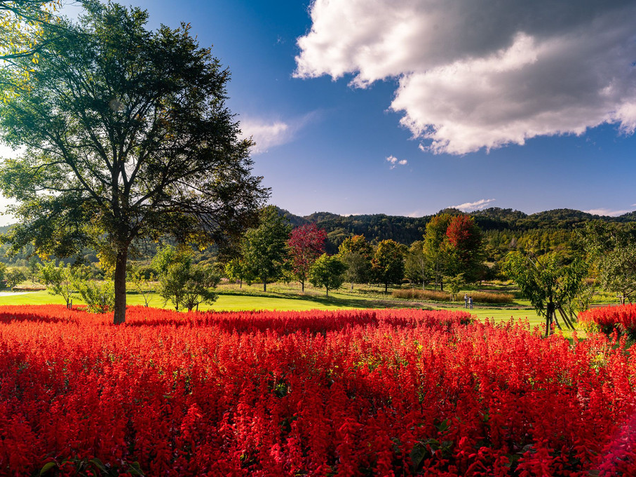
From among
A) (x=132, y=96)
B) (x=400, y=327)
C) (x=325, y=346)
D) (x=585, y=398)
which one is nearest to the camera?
(x=585, y=398)

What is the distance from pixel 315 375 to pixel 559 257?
14.4 m

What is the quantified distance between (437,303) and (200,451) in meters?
37.3

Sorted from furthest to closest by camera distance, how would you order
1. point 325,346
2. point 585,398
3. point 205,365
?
point 325,346 → point 205,365 → point 585,398

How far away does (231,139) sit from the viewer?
1537 centimetres

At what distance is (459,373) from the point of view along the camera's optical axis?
17.2 ft

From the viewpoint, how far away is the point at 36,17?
10.1 m

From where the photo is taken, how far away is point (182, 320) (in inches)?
517

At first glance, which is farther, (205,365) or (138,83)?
(138,83)

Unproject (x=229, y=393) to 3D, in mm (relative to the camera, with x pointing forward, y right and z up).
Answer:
(4290, -1181, -2067)

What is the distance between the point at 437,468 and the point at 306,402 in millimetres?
1571

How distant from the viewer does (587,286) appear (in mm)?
17917

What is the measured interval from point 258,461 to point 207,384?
4.11ft

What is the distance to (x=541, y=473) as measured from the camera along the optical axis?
238cm

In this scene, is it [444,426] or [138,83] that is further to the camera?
[138,83]

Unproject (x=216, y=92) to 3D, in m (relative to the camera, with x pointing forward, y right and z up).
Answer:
(15.70, -4.97, 7.11)

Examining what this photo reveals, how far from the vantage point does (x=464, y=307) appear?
106 ft

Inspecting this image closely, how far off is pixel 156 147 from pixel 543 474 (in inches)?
631

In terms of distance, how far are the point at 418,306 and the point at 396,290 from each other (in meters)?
16.9

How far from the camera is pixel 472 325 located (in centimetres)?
1108

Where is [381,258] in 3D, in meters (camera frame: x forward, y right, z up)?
(60.79, 11.98, -3.81)

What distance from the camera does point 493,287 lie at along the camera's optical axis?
60.5m
